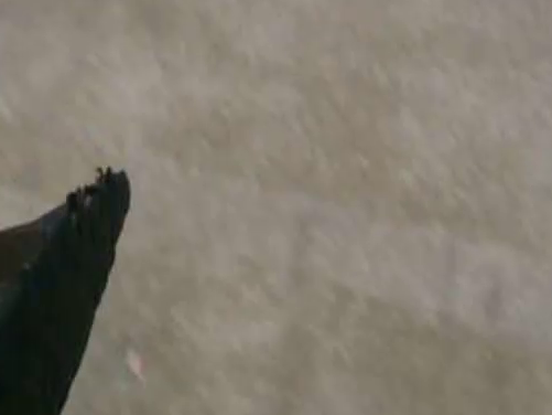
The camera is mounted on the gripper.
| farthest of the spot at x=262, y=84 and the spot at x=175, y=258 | the spot at x=262, y=84 |
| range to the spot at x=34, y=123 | 16.3 inches |
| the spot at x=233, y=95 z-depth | 17.0 inches |
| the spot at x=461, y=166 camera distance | 15.4 inches |
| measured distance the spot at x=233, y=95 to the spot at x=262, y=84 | 1.0 inches |
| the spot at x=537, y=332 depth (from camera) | 12.5 inches |
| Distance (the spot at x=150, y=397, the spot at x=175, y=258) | 2.9 inches |
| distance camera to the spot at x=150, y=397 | 11.7 inches |
